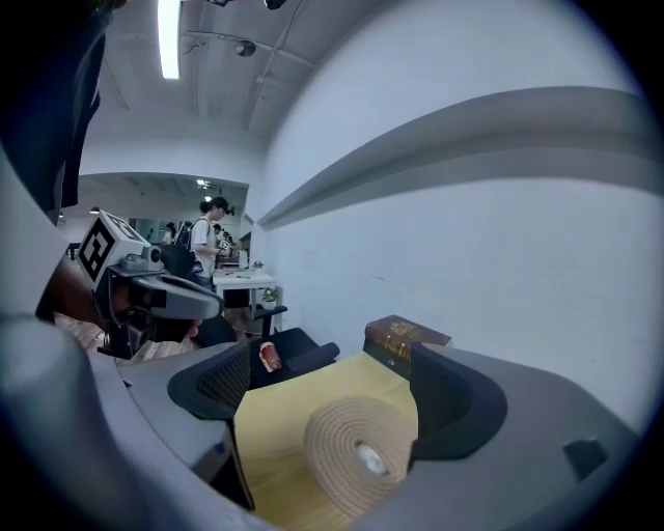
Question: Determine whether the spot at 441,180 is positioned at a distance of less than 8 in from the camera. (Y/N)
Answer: N

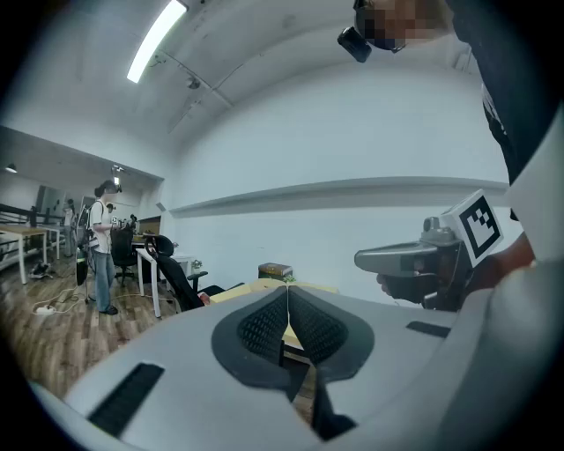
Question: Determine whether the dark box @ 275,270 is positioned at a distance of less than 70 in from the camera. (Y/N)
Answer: Y

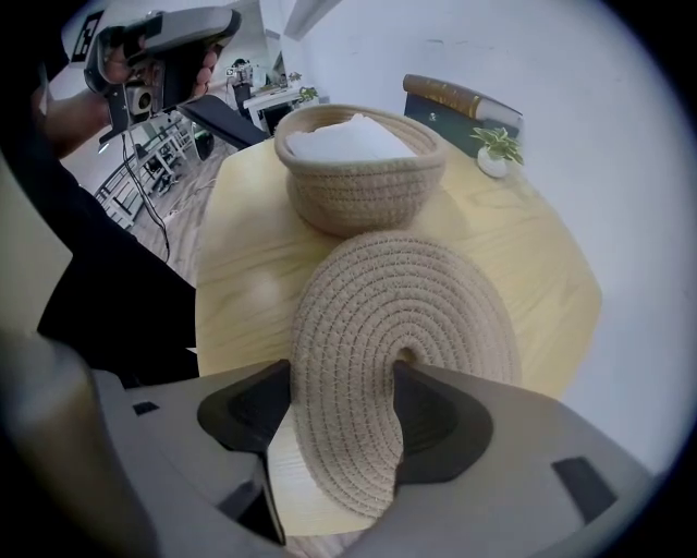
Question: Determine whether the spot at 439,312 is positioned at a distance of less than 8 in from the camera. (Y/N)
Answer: Y

